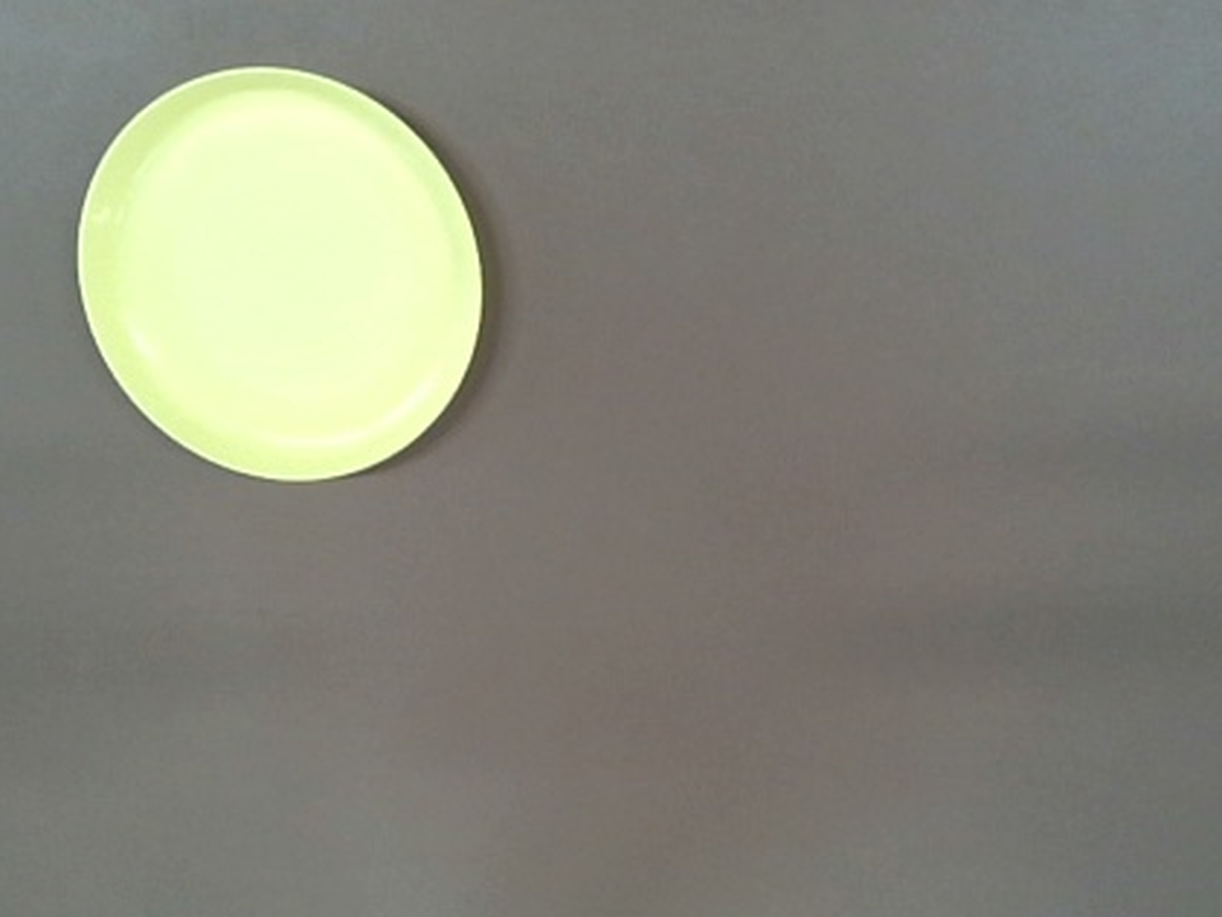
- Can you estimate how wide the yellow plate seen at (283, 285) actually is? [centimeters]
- I'd estimate 18.4 cm.
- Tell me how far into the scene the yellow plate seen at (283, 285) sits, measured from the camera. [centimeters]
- 52.9 cm or so.
